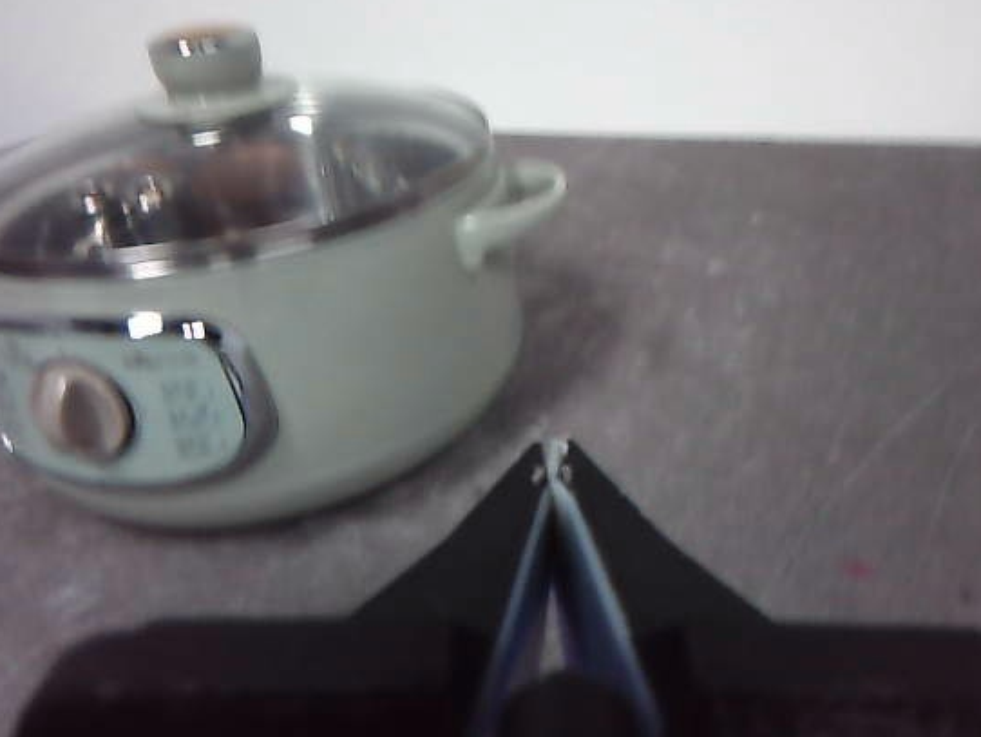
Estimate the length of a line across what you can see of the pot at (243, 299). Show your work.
Real size: about 19.8 cm
Edges: (159, 525), (296, 84)
Size in pixels = sqrt((296 - 159)^2 + (525 - 84)^2) = 462 px
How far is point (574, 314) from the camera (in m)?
0.504
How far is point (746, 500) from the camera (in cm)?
35.2
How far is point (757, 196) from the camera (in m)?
0.643
